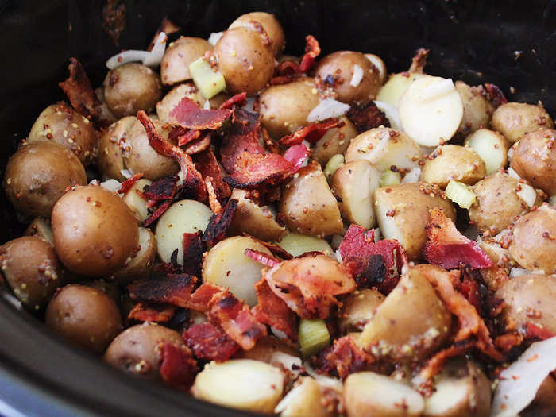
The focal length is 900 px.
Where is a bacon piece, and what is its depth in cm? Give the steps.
Pixel: (310, 284)
Edges: (266, 280), (354, 287)
Apparent span = √((354 − 266)² + (287 − 280)²) = 88 px
Actual span ≈ 3.7 cm
Depth = focal length × actual span / apparent span = 900 × 3.7 / 88 = 37.8 cm
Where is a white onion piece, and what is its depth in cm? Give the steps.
Pixel: (327, 110)
Edges: (306, 117), (348, 104)
Apparent span = √((348 − 306)² + (117 − 104)²) = 44 px
Actual span ≈ 2.2 cm
Depth = focal length × actual span / apparent span = 900 × 2.2 / 44 = 45.0 cm
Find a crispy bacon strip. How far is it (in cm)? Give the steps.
Pixel: (451, 245)
Edges: (426, 225), (488, 267)
Apparent span = √((488 − 426)² + (267 − 225)²) = 75 px
Actual span ≈ 3.4 cm
Depth = focal length × actual span / apparent span = 900 × 3.4 / 75 = 40.8 cm
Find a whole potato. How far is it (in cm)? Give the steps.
Pixel: (94, 231)
Edges: (73, 190), (113, 272)
Apparent span = √((113 − 73)² + (272 − 190)²) = 91 px
Actual span ≈ 3.9 cm
Depth = focal length × actual span / apparent span = 900 × 3.9 / 91 = 38.6 cm
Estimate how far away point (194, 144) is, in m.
0.436
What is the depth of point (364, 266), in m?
0.400
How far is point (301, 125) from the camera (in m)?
0.455
